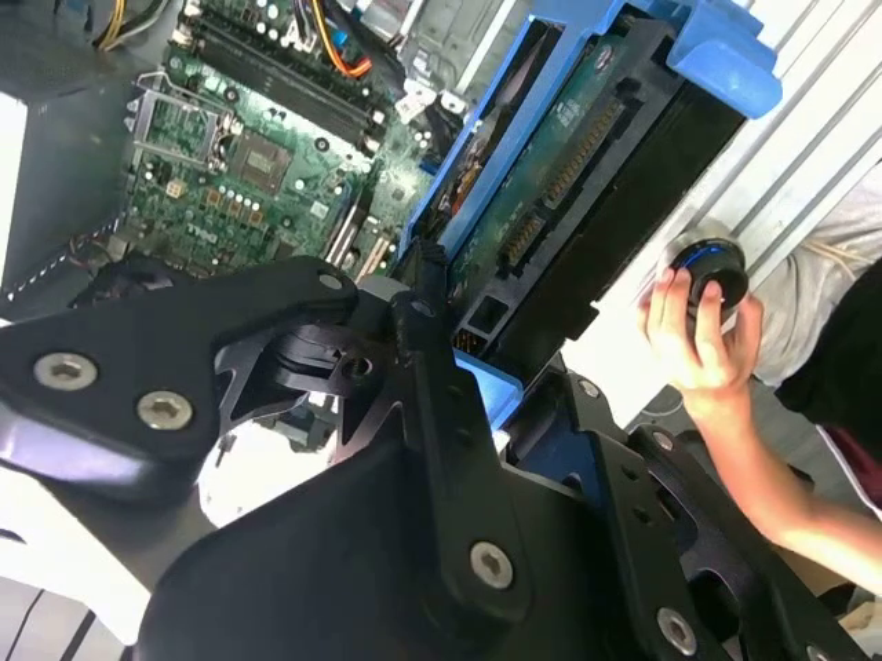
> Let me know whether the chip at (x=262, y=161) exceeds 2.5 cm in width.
yes
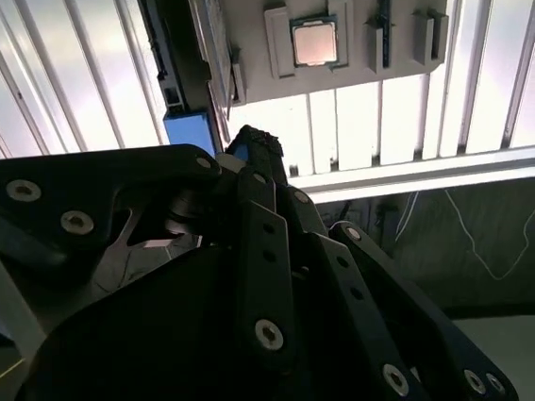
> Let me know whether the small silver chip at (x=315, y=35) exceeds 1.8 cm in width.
yes
